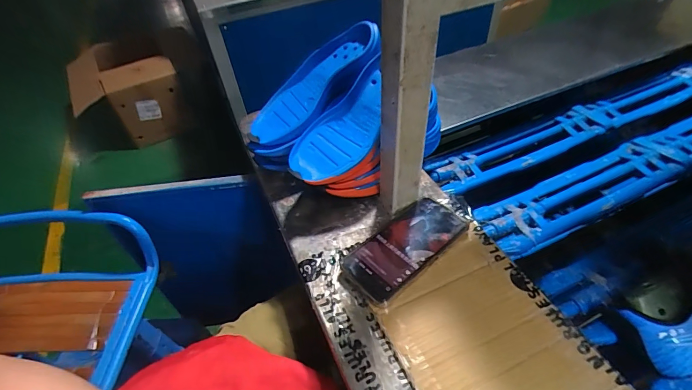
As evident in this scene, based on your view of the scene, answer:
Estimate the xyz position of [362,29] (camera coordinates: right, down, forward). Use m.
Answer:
(0.025, -0.247, 0.537)

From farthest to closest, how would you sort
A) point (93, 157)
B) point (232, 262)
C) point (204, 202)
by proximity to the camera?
point (93, 157) > point (232, 262) > point (204, 202)

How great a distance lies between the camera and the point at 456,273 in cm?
43.3

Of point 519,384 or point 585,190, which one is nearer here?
point 519,384

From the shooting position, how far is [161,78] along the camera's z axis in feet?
6.148

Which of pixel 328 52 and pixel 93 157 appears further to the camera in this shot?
pixel 93 157

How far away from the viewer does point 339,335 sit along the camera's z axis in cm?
39.4

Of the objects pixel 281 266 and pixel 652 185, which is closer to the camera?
pixel 652 185

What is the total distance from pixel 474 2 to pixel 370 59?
19.6 centimetres

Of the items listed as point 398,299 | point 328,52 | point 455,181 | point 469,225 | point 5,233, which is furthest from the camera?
point 5,233

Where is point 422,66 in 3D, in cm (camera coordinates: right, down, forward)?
(7.5, -12.5, 35.0)

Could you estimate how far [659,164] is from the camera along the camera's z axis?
59.1cm

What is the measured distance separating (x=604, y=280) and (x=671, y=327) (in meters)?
0.086

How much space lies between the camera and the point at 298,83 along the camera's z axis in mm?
564

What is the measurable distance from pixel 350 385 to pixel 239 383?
151mm

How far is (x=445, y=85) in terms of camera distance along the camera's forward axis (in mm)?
732

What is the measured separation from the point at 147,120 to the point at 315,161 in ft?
6.235

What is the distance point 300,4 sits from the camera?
1.341m

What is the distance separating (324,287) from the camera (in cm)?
43.6

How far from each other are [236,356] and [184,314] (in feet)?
1.872

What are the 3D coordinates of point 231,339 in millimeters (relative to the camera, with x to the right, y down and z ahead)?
(-158, 200, 497)

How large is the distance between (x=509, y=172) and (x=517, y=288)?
282 mm

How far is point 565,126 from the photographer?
69.0 cm
